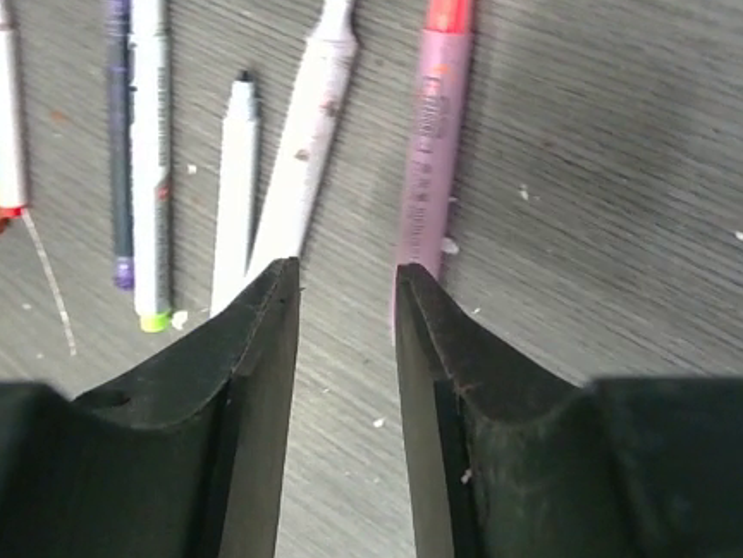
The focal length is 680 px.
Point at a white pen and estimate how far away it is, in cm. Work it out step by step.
Position in the image: (320, 85)
Endpoints: (287, 115), (334, 128)
Size in the image = √((334 - 287)² + (128 - 115)²) = 49 px
Real size ≈ 1.2 cm
Depth = focal length · real size / size in the image = 680 · 1.2 / 49 = 16.7 cm
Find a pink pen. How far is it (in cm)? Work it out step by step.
Position in the image: (446, 37)
Endpoints: (416, 86), (466, 92)
Size in the image = √((466 - 416)² + (92 - 86)²) = 50 px
Real size ≈ 1.1 cm
Depth = focal length · real size / size in the image = 680 · 1.1 / 50 = 15.0 cm
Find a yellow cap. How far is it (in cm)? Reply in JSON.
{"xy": [152, 324], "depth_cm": 22.8}
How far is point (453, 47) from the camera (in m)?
0.147
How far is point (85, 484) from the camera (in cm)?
4.2
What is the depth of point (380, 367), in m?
0.193
